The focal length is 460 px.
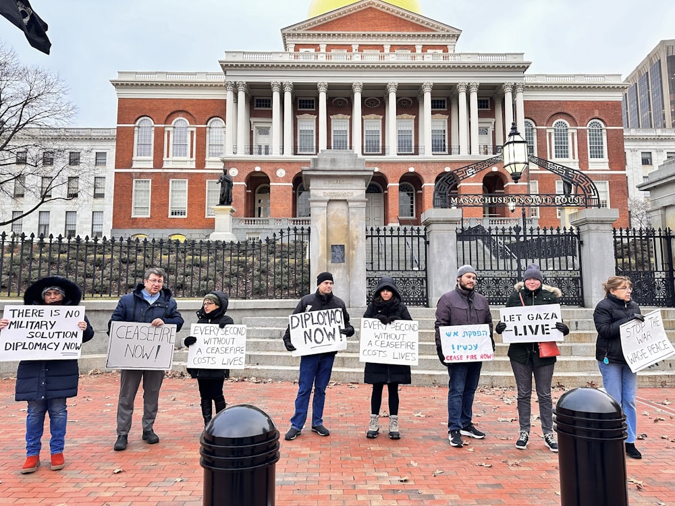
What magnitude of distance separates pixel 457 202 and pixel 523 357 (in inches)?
295

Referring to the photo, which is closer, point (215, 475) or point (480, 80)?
point (215, 475)

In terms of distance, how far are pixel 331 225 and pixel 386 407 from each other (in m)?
4.43

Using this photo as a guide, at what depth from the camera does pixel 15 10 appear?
239 inches

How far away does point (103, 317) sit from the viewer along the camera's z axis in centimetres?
977

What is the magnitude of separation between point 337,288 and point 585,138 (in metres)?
47.0

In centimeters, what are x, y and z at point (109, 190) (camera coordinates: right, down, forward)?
(-3035, -829, 6100)

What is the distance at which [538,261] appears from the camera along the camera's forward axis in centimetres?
1240

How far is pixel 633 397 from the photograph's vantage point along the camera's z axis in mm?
5031

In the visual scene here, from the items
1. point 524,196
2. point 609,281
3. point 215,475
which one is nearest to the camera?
point 215,475

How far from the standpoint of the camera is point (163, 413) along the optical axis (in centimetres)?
661

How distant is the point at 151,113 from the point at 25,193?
2612cm

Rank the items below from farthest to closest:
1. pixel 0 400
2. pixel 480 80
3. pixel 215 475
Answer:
pixel 480 80 → pixel 0 400 → pixel 215 475

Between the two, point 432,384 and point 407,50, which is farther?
point 407,50

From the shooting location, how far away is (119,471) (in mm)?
4566

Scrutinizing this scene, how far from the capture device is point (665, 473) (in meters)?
4.54

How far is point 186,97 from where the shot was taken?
46594mm

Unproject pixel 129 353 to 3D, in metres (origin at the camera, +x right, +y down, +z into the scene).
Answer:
(-2.43, 1.18, 5.39)

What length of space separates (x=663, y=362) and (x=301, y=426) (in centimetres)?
729

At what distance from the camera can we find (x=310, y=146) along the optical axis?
46.2 metres

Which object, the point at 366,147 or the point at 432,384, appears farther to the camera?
the point at 366,147

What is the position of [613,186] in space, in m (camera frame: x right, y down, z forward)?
(27.98, -6.73, 46.50)

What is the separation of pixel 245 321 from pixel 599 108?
50.0m
